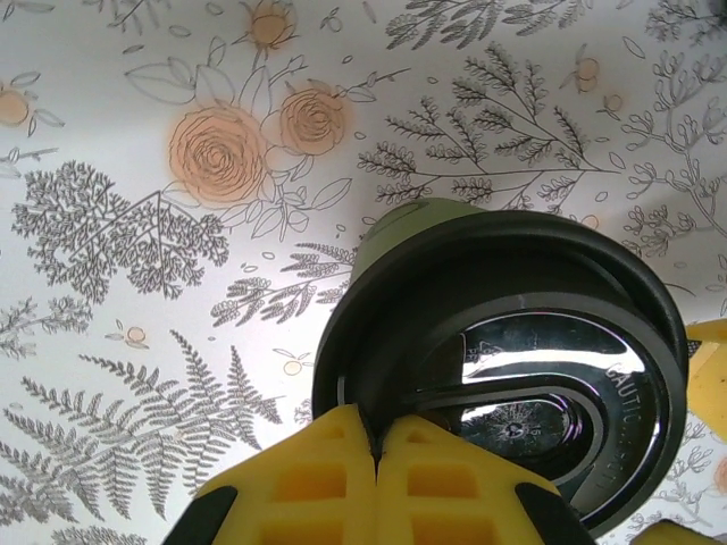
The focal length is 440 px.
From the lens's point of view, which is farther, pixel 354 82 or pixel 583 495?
pixel 354 82

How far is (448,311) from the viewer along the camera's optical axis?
0.082 meters

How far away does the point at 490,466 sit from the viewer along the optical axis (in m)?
0.069

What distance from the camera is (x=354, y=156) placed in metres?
0.190

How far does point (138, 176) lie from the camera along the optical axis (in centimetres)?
18.2

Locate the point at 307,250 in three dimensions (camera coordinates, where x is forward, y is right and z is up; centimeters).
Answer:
(20.0, -2.7, 1.0)

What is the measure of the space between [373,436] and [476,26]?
17.0 cm

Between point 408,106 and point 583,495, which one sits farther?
point 408,106

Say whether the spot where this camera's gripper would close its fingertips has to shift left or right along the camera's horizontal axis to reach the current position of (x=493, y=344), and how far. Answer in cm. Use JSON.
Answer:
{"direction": "right", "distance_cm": 2.3}

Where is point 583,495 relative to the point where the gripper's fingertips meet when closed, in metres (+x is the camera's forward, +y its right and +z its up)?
(0.007, 0.048, -0.017)

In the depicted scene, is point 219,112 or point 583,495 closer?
point 583,495

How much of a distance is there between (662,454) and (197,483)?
0.716 ft

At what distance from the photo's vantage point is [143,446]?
22.2cm

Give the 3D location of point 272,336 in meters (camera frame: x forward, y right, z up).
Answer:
(0.212, -0.046, -0.030)

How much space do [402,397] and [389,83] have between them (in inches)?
5.56

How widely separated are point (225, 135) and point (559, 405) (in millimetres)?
157

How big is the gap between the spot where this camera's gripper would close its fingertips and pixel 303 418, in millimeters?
145

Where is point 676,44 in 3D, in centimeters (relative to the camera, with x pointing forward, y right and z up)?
(19.2, 13.5, 10.0)

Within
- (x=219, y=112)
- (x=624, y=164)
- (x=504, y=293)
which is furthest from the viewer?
(x=624, y=164)

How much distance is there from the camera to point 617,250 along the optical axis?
9.2 cm

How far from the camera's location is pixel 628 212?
8.43 inches

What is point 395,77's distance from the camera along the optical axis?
18.2 cm

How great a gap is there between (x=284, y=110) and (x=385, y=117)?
1.66 inches

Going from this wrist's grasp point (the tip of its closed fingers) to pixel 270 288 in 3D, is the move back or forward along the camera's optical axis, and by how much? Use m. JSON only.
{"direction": "forward", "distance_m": 0.110}

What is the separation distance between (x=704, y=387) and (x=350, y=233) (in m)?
0.155

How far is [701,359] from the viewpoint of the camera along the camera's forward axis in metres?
0.168

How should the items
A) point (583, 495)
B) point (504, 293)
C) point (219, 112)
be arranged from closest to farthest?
point (504, 293) < point (583, 495) < point (219, 112)
